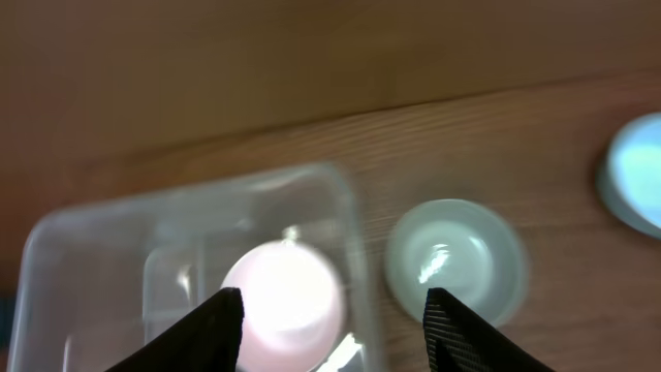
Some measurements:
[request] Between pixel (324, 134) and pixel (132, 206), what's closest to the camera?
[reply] Pixel (132, 206) is closer.
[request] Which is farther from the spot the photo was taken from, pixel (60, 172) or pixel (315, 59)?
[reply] The more distant is pixel (60, 172).
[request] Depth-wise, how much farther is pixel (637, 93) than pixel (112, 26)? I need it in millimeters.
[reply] Roughly 117 millimetres farther from the camera.
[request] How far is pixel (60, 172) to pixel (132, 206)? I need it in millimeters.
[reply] 292 millimetres or so.
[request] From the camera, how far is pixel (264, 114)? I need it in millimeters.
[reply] Close to 395 millimetres.
